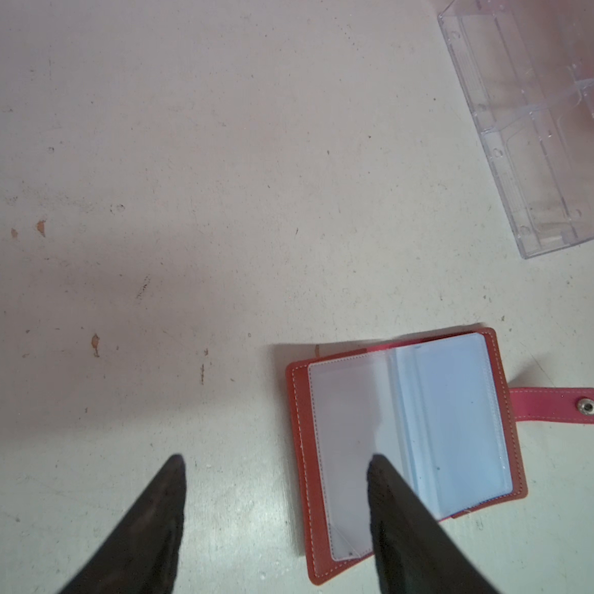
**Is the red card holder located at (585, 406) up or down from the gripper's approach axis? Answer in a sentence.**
Move down.

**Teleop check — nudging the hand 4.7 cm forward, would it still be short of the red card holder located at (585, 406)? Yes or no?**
yes

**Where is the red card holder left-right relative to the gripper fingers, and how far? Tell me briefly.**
Approximately 19.6 cm right.

